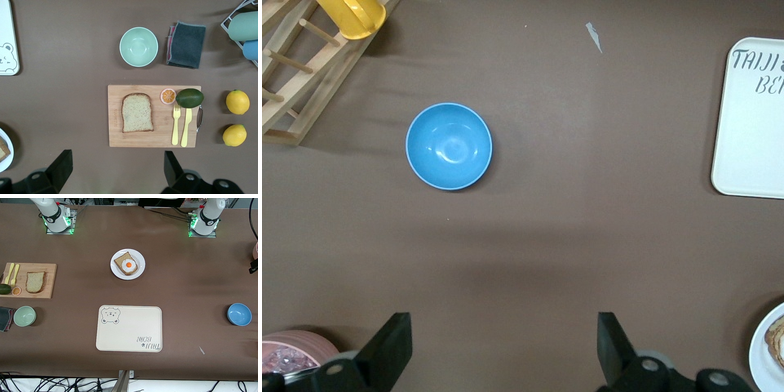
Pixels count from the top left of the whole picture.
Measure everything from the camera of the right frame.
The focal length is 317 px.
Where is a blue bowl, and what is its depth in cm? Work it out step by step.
Location: (448, 147)
Endpoints: (405, 147), (493, 147)
Apparent size = 493 - 405 = 88 px
Physical size ≈ 13.7 cm
Depth = focal length × physical size / apparent size = 317 × 13.7 / 88 = 49.4 cm
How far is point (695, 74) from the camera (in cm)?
53.7
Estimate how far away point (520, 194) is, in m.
0.56
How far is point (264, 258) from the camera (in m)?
0.56
